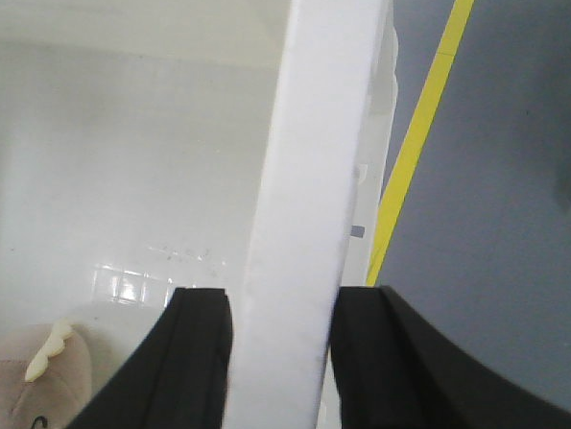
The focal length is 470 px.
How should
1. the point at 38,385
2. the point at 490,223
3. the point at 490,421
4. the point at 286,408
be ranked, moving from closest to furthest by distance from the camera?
the point at 490,421, the point at 286,408, the point at 38,385, the point at 490,223

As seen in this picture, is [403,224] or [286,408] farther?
[403,224]

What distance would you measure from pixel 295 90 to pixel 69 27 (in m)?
0.260

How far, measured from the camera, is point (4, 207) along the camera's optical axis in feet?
1.165

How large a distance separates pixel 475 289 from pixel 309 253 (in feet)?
3.842

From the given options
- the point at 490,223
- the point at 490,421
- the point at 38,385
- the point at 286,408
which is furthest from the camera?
the point at 490,223

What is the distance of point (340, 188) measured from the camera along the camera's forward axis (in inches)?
4.06

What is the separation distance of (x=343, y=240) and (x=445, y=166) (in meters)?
1.195

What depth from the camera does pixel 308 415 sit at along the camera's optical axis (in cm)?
9.7

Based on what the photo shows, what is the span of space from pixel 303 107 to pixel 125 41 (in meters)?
0.251

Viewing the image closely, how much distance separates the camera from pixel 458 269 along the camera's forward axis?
118.0cm

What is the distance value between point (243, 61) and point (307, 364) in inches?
9.67

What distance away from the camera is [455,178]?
1.215m

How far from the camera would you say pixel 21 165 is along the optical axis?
1.153 ft

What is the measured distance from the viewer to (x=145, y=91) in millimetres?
331

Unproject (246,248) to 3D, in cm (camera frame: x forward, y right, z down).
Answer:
(32.4, -2.7, 2.3)

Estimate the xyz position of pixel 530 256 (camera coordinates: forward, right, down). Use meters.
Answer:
(1.165, 0.590, 0.101)

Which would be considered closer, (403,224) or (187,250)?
(187,250)

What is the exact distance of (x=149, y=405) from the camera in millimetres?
77

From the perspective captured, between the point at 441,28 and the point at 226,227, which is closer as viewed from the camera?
the point at 226,227

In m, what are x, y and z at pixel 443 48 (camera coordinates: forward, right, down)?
(1.262, 0.423, -0.445)

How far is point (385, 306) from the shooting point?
0.346 feet

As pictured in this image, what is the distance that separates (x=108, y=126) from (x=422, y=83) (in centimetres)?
107.3
